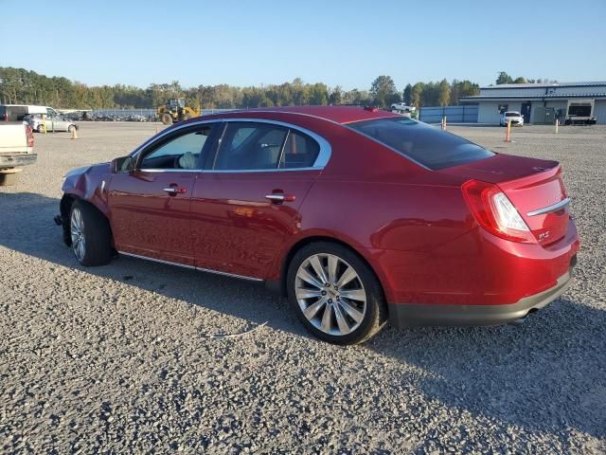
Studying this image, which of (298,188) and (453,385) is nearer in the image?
(453,385)

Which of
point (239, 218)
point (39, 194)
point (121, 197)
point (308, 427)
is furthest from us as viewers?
point (39, 194)

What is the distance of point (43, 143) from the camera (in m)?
26.4

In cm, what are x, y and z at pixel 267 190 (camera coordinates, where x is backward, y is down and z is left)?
(-405, -29, 27)

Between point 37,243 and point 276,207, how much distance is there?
4.45 meters

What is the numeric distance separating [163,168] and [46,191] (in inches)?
277

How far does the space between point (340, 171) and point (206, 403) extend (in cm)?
177

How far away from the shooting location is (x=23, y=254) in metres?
6.41

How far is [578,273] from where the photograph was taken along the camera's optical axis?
5.22m

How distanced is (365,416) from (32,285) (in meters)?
3.84

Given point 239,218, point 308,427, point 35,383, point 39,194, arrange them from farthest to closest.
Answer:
point 39,194
point 239,218
point 35,383
point 308,427

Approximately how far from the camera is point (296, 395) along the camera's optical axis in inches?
125

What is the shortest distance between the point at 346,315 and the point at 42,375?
2.08 metres

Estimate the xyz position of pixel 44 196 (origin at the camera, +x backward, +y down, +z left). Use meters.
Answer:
(-10.34, -0.60, 5.08)

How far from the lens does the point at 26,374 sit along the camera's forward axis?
11.4ft

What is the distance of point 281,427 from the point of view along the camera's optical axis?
2.86 metres

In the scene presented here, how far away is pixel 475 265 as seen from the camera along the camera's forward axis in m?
3.21

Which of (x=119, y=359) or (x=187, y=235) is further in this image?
(x=187, y=235)

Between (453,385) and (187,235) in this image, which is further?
(187,235)

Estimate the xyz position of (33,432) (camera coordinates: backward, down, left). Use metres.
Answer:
(-2.86, 1.11, 1.46)

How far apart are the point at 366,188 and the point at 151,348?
1.94 metres

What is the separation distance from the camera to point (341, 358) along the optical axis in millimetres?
3648

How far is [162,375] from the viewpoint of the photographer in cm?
344
